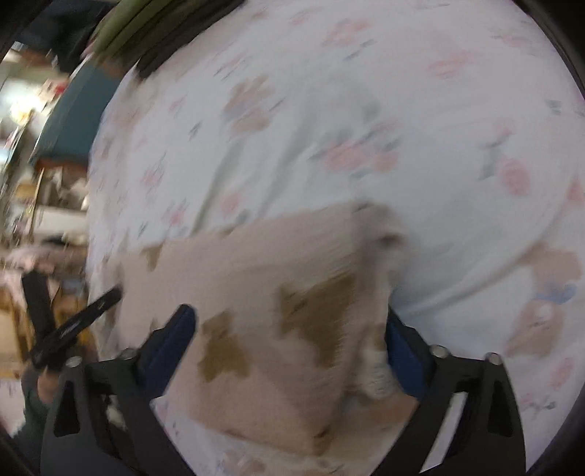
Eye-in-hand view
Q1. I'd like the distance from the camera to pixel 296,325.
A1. 4.3 inches

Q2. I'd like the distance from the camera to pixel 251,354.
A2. 4.7 inches

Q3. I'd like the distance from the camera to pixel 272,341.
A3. 4.5 inches

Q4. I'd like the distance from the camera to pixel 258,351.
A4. 4.7 inches

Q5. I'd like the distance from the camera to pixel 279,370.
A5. 4.4 inches

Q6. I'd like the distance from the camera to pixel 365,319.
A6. 3.8 inches

